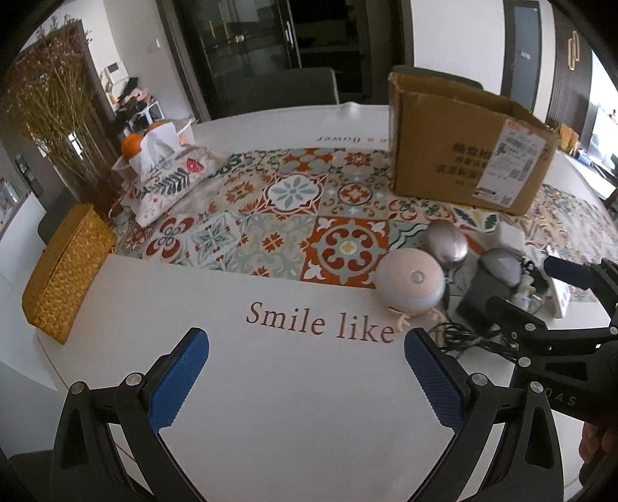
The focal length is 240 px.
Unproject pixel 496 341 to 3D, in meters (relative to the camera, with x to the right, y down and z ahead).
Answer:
(0.181, 0.075, 0.163)

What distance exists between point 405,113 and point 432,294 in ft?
0.65

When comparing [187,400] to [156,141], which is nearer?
[187,400]

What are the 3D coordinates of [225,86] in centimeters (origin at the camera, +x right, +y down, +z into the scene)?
(-62.1, -135.4, 138.0)

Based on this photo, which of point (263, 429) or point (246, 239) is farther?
point (246, 239)

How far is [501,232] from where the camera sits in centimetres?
22.0

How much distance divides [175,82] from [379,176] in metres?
1.90

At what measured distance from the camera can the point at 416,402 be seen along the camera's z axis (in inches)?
6.61

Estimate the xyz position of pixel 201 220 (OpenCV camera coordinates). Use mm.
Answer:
(-169, -68, 351)

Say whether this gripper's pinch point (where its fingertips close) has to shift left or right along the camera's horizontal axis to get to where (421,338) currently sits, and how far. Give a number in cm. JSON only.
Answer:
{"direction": "right", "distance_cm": 5.3}

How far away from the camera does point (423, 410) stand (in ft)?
0.53

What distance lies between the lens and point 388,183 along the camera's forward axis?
338mm

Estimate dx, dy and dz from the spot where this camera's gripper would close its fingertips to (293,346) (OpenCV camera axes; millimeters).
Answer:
(-12, 46, 88)

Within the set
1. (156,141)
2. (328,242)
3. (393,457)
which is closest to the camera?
(393,457)

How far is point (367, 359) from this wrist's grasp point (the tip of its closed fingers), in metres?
0.10

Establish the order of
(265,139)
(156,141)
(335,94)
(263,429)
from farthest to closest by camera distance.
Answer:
(335,94) → (265,139) → (156,141) → (263,429)

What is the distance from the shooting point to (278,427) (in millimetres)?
174

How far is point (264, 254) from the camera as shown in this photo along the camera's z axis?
290 mm

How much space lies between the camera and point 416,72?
56.9 centimetres

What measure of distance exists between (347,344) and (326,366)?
0.093 ft

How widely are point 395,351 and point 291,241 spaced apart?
0.580 ft

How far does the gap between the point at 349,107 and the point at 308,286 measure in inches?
22.13

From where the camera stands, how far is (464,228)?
0.880 ft

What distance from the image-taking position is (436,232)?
0.24 m

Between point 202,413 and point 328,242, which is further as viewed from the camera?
point 328,242

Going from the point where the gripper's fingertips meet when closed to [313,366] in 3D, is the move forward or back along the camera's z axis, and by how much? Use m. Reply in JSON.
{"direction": "forward", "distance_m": 0.074}

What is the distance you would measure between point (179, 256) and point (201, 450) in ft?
0.85
